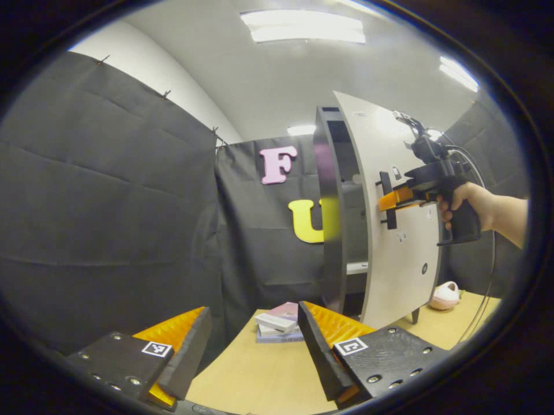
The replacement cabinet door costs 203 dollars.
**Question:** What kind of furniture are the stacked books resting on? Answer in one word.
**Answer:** Table

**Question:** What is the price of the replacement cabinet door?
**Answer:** The replacement cabinet door costs 203 dollars.

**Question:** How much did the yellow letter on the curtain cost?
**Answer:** I can't tell what the yellow letter cost from a photo.

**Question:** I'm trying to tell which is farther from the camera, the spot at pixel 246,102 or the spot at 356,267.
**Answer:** spot at pixel 246,102

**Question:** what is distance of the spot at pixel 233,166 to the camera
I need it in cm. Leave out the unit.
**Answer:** 138.7

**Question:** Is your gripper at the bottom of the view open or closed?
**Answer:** My gripper is open, with a wide gap between its two fingers.

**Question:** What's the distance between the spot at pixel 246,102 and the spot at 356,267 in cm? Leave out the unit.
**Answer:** 282.4

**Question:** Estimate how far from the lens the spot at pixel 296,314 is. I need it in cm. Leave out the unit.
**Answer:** 67.0

